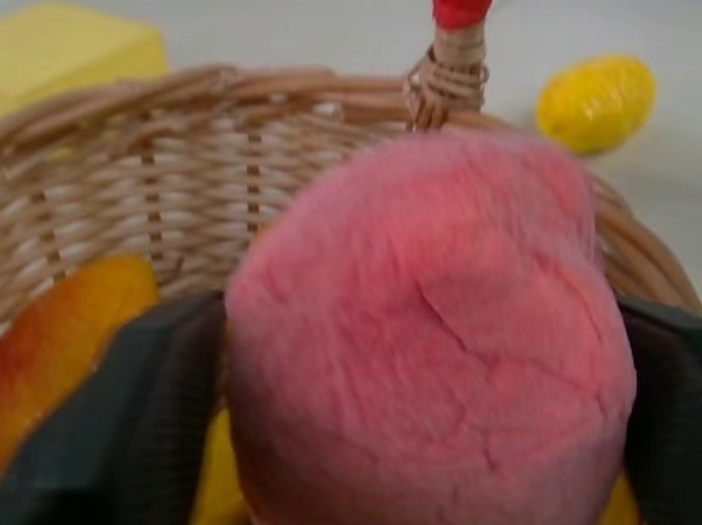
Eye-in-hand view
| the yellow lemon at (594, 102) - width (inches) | 2.7 |
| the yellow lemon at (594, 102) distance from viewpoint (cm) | 34.5 |
